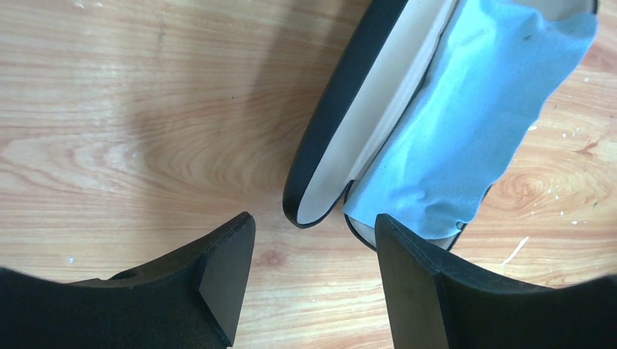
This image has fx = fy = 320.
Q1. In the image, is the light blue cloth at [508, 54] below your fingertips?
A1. No

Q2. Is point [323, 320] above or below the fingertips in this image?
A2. Below

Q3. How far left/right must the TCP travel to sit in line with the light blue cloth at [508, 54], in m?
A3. 0.095 right

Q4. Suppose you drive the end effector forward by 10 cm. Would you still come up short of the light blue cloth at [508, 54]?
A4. No

